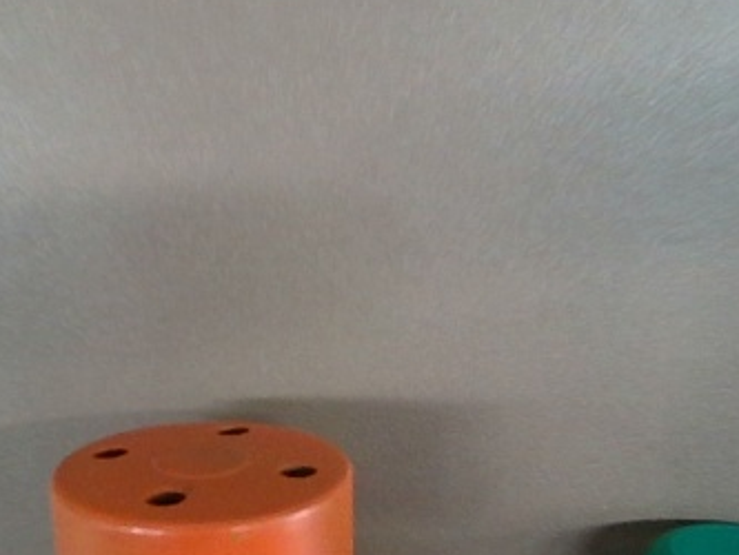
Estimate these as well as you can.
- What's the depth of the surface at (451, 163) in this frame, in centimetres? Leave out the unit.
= 15.5
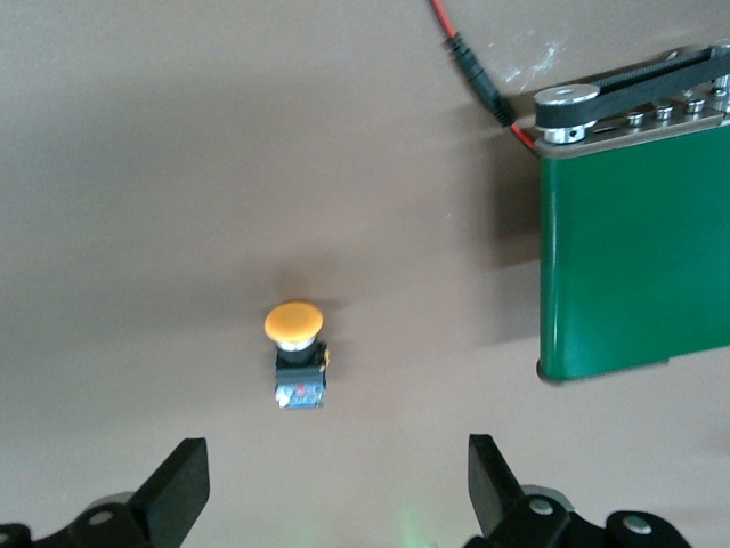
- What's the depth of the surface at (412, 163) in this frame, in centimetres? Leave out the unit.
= 27.2
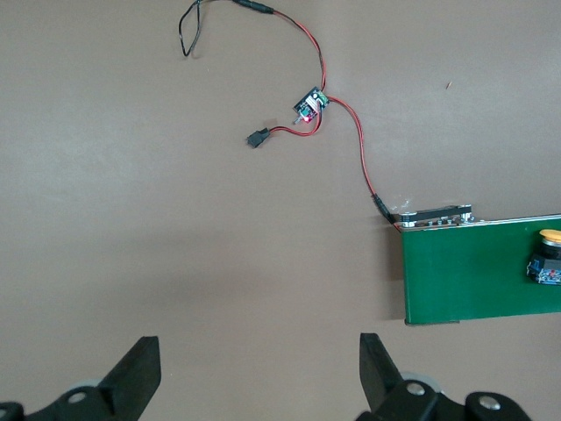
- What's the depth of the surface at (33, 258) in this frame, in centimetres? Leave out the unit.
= 60.4
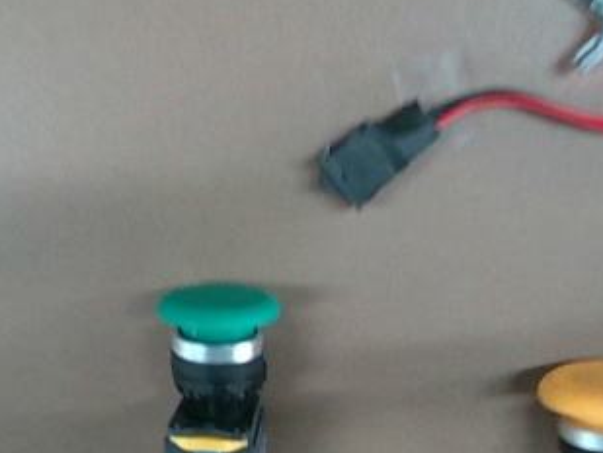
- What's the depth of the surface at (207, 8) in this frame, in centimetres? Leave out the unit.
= 24.0
